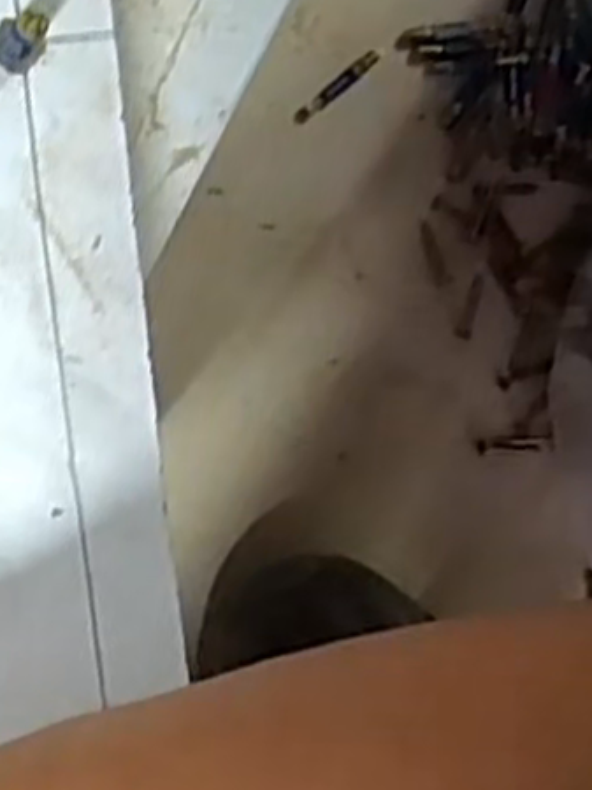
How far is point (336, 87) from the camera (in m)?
0.547
